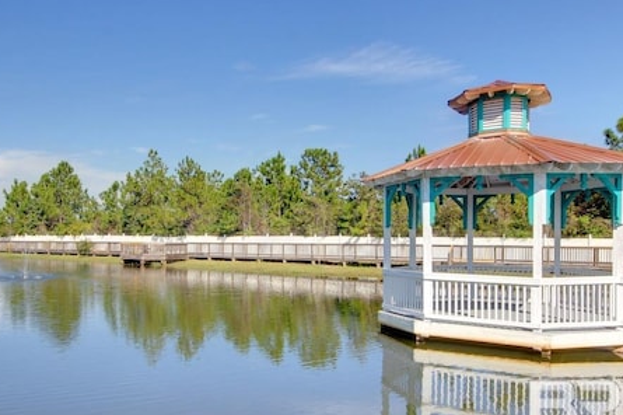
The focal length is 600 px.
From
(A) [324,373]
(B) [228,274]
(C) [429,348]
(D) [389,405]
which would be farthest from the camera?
(B) [228,274]

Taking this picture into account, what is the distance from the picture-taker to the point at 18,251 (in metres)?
54.3

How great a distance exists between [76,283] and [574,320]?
2160 cm

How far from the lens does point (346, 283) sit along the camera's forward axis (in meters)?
26.9

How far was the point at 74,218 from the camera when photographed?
73332mm

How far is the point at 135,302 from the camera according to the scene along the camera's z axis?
1983 centimetres

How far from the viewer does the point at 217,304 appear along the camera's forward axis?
19186 mm

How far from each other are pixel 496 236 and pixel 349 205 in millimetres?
16282

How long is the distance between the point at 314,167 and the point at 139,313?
4717cm

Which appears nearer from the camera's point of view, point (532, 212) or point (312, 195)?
point (532, 212)

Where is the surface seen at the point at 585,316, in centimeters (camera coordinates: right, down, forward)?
(529, 210, 1164)

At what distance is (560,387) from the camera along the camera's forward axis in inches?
365

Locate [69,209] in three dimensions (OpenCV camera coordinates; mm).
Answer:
(-29801, 269, 72408)

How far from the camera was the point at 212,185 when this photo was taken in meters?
62.5

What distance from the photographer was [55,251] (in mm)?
51571

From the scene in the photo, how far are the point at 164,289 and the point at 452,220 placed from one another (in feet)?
72.1

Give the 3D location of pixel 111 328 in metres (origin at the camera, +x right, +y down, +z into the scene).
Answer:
(-4.98, 3.02, 14.62)

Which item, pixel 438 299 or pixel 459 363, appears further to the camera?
pixel 438 299

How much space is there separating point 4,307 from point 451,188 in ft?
45.3

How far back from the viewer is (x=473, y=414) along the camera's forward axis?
7912 millimetres

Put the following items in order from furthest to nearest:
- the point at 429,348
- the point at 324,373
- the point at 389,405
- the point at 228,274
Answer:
the point at 228,274, the point at 429,348, the point at 324,373, the point at 389,405

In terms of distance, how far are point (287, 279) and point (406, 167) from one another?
1686 centimetres

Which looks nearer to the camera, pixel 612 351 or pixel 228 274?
pixel 612 351
